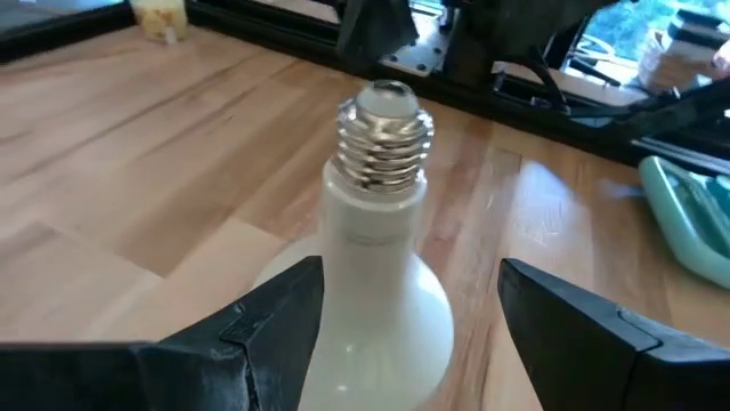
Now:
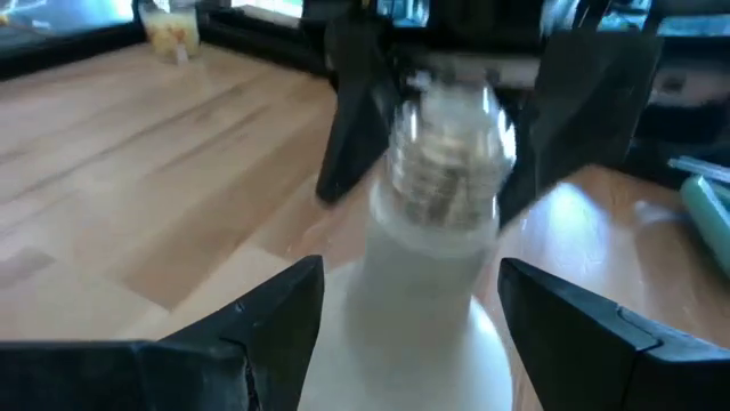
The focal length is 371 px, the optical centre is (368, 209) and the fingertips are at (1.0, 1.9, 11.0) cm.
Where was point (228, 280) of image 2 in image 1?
[216, 251]
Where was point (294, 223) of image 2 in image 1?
[276, 199]
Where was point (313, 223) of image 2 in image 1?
[293, 200]
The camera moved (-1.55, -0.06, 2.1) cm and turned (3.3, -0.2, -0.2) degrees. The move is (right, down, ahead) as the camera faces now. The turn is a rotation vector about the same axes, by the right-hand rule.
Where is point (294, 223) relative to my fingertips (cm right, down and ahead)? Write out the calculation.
In image 1: (276, 199)
Lens distortion: small
With the camera's turn undone = (276, 199) rotated by (-3.3, 0.2, 0.2) degrees = (277, 220)
Disparity in x = 277 - 294 = -17 px
Pixels from centre = 277 - 368 = -91 px
Depth = (focal length * move right - pixels from centre * move ahead) / disparity = (371 * (-1.55) - (-91) * 2.1) / (-17) = (-575.05 - (-191.1)) / (-17) = -383.95 / (-17) = 22.6 cm
Right of the camera = (x - centre x) * depth / focal length = (294 - 368) * 22.6 / 371 = -4.5 cm
Down from the camera = (y - centre y) * depth / focal length = (223 - 209) * 22.6 / 371 = 0.9 cm
From the fingertips = (right, down, depth) - fingertips = (-4.5, 0.9, 22.6) - (1.0, 1.9, 11.0) = (-5.5, -1.0, 11.6) cm
Between the fingers? no
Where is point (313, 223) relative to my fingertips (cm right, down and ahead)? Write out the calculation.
In image 1: (293, 200)
Lens distortion: small
With the camera's turn undone = (293, 200) rotated by (-3.3, 0.2, 0.2) degrees = (294, 221)
Disparity in x = 294 - 313 = -19 px
Pixels from centre = 294 - 368 = -74 px
Depth = (focal length * move right - pixels from centre * move ahead) / disparity = (371 * (-1.55) - (-74) * 2.1) / (-19) = (-575.05 - (-155.4)) / (-19) = -419.65 / (-19) = 22.1 cm
Right of the camera = (x - centre x) * depth / focal length = (313 - 368) * 22.1 / 371 = -3.3 cm
Down from the camera = (y - centre y) * depth / focal length = (223 - 209) * 22.1 / 371 = 0.8 cm
From the fingertips = (right, down, depth) - fingertips = (-3.3, 0.8, 22.1) - (1.0, 1.9, 11.0) = (-4.3, -1.1, 11.1) cm
Between the fingers? no
